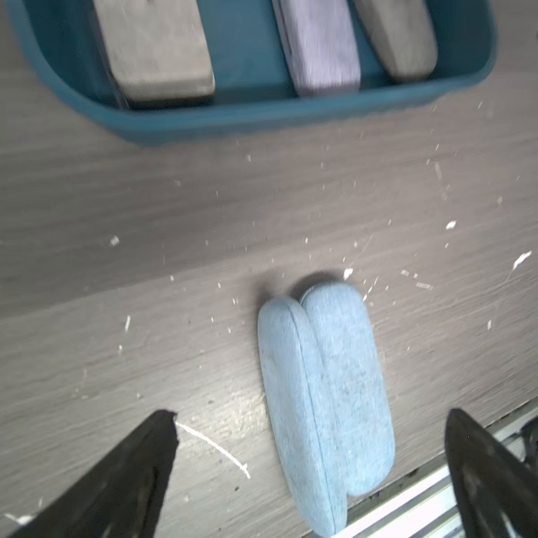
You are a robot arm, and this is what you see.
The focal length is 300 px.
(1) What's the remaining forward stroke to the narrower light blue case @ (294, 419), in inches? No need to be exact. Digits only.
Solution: 3
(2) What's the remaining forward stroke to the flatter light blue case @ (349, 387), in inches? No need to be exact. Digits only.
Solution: 4
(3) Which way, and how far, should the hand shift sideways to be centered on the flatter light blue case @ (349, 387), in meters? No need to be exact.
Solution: right 0.04
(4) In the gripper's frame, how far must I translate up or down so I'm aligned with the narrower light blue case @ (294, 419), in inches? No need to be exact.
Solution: down 4
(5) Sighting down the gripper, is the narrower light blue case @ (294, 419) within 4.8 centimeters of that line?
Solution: nope
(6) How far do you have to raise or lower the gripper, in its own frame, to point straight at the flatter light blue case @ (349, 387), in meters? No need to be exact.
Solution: down 0.10
